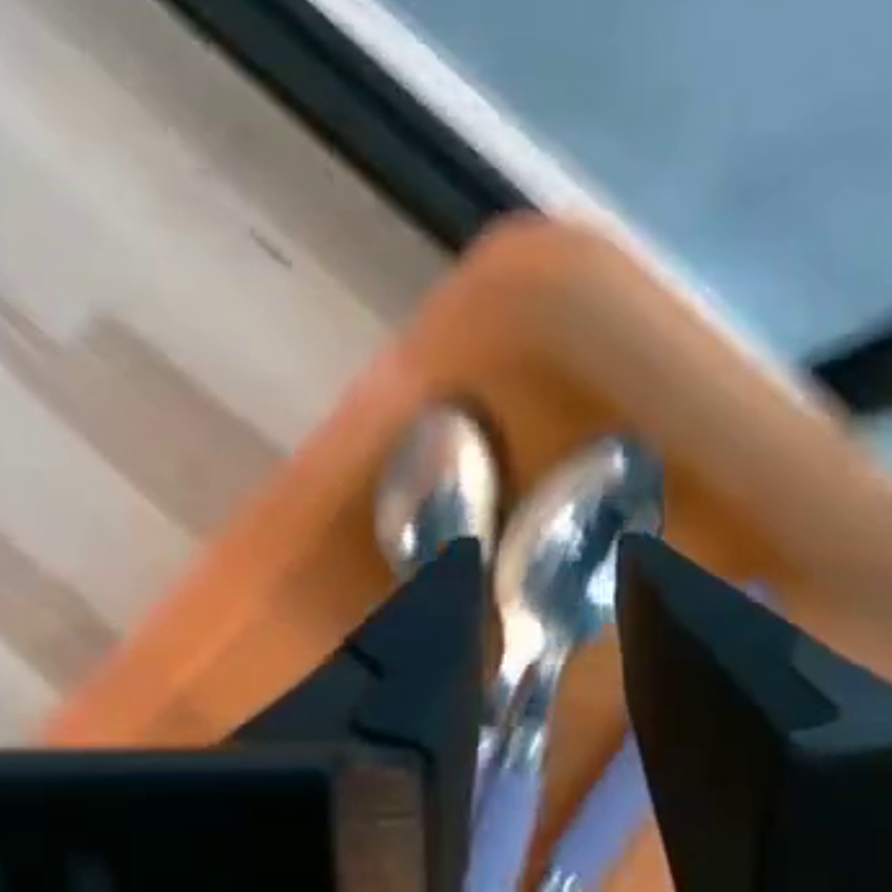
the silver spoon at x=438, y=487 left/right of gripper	left
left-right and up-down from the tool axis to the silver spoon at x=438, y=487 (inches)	left by 0.7 / down by 0.8
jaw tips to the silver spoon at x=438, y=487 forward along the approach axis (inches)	2.7
